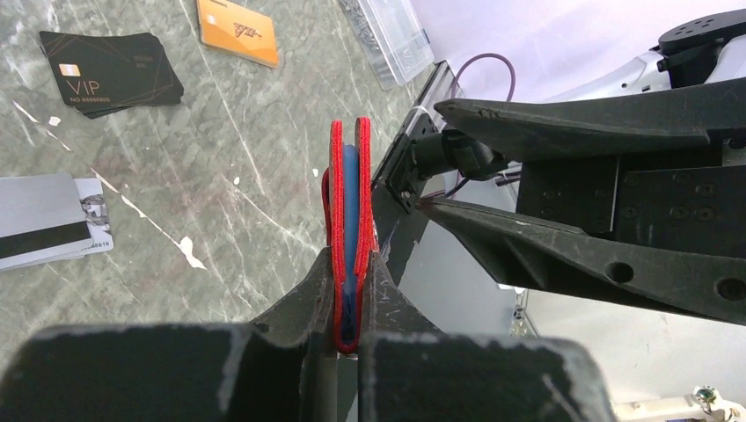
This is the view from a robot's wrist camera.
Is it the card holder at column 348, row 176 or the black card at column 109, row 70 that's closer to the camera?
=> The card holder
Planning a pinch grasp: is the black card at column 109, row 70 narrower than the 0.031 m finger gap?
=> No
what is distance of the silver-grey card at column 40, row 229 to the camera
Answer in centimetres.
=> 24.5 cm
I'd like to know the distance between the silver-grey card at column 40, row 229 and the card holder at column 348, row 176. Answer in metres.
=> 0.244 m
